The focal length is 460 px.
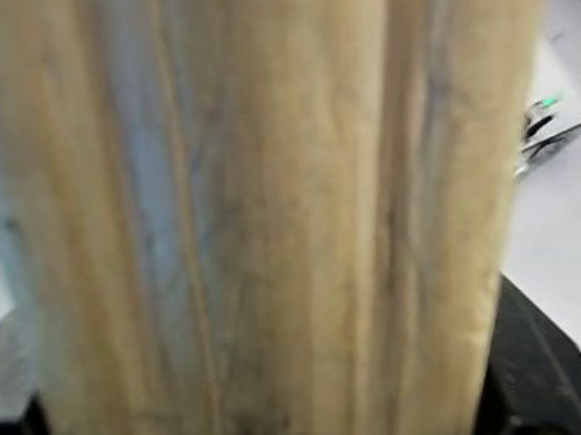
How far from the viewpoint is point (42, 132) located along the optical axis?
1.66 inches

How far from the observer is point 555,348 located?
2.57 inches

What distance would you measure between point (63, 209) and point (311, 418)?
1.50 inches

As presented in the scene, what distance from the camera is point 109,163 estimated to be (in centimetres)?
4.4

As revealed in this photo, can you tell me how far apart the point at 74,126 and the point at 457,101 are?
3.6 centimetres

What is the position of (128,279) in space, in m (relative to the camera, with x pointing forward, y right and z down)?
(0.050, -0.018, 0.007)

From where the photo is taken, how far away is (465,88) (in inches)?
1.72

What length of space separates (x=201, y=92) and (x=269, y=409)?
39mm

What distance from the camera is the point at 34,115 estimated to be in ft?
0.136

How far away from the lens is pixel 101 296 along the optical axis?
0.165 ft

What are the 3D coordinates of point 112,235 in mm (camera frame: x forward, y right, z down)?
(47, -18, 2)

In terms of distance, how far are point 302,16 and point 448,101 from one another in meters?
0.016

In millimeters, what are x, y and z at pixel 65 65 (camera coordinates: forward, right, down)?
(40, -20, -14)

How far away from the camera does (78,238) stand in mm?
47

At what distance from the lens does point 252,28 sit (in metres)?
0.040

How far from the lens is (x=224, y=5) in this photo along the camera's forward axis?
39mm

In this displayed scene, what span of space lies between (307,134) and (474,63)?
1.6 centimetres
